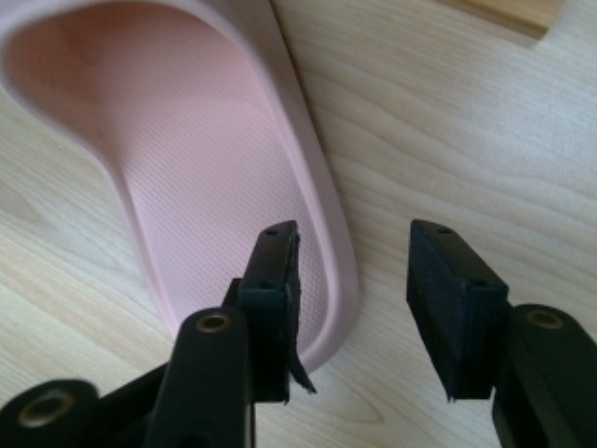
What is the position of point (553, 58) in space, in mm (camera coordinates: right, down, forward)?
(114, -74, 174)

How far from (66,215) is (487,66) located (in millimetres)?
218

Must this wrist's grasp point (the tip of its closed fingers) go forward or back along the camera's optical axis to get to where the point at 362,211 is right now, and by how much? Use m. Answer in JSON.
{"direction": "forward", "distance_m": 0.074}

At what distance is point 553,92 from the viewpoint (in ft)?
0.569

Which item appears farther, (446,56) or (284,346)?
(446,56)

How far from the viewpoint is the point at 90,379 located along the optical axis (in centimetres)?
20.5

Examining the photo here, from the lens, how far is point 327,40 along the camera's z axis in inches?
7.64

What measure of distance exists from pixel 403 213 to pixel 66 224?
0.169 m

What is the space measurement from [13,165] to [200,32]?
125mm

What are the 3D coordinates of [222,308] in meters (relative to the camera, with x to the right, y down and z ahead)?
(-0.014, 0.016, 0.075)

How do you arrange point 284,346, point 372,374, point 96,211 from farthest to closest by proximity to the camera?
point 96,211 > point 372,374 > point 284,346

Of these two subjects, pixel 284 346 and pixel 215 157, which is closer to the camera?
pixel 284 346

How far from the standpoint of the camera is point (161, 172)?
0.568 ft

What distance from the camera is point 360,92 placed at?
19.0cm

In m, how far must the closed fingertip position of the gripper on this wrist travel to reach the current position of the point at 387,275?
0.077

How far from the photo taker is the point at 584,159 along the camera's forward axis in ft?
0.556

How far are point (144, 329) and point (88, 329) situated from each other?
0.098ft

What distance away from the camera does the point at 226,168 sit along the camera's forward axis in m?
0.168

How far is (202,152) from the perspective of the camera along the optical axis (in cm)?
17.1

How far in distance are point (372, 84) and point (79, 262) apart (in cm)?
16.9

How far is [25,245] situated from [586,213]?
0.271m

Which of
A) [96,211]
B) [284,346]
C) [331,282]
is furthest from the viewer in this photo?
[96,211]

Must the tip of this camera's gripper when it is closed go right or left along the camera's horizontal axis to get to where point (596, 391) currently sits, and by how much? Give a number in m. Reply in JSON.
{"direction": "right", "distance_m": 0.025}

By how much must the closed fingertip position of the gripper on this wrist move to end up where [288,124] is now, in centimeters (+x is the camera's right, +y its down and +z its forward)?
(-1.9, -4.7, 5.2)

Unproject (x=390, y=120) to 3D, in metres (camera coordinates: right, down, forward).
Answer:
(0.043, -0.048, 0.186)

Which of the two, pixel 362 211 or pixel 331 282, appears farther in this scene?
pixel 362 211

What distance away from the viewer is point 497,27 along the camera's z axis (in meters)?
0.180
